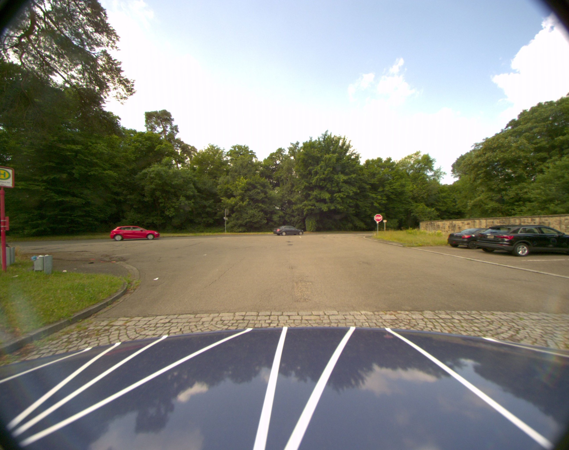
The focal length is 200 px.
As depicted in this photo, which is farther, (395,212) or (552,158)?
(395,212)

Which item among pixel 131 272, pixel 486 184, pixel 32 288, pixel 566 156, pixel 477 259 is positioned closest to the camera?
pixel 32 288

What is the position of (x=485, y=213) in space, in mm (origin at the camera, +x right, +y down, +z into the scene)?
(32690, -2205, 32731)

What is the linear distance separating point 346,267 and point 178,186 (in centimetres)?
3146

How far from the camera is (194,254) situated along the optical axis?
38.9 ft

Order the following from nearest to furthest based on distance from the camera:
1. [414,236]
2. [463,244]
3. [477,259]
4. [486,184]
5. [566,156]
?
[477,259], [463,244], [414,236], [566,156], [486,184]

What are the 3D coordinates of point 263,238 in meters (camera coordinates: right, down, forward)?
(-2.42, 1.25, 22.23)

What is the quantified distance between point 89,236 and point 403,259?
32.0 meters

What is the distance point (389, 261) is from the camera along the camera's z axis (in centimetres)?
899

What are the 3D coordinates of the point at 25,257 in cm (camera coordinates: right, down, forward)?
(-1270, 148, 976)

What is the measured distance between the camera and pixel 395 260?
31.1 feet

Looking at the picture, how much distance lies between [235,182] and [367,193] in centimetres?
2733

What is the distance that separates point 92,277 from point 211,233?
29.9 m

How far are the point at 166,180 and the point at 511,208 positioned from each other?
51.8 metres

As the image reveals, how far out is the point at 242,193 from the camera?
3711 cm

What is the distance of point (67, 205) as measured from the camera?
21646 millimetres

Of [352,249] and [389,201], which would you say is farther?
[389,201]

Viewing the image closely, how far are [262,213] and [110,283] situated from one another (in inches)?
1257

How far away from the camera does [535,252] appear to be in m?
10.1

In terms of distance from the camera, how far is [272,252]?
1186cm

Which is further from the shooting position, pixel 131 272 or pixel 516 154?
pixel 516 154

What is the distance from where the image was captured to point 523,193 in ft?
88.6

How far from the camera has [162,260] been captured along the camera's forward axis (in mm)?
10519
